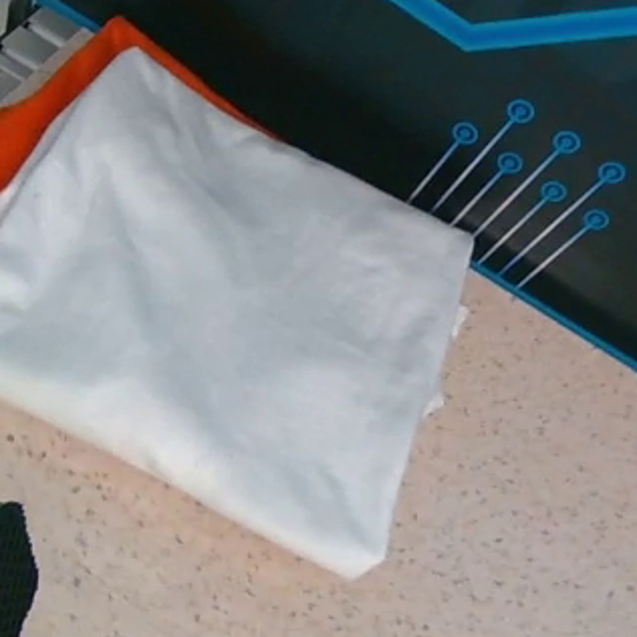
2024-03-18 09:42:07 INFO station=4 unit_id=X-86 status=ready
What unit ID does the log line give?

X-86

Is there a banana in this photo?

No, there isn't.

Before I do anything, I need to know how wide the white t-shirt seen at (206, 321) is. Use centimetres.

Around 25.0 centimeters, I'd say.

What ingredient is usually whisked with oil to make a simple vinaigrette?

Vinegar

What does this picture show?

It shows a folded white cloth lying on a speckled table, with some orange material behind it and a black mat with blue markings at the top.

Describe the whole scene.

A neatly folded white cloth lies on a pale, speckled surface, partly over a dark mat with blue edging and a pattern of lines ending in blue circles. Something orange sticks out from behind the cloth at the upper left, with a bit of grey beside it. A dark object is just visible at the lower left edge.

